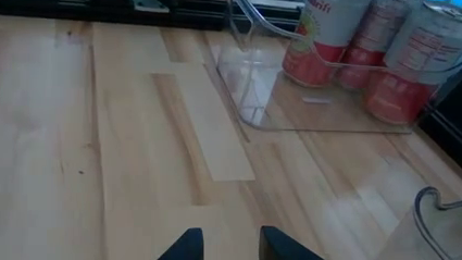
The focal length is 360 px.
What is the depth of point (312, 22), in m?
0.397
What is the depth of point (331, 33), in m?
0.392
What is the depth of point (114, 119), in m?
0.347
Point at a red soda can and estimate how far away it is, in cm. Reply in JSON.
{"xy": [436, 36], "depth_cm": 34.8}
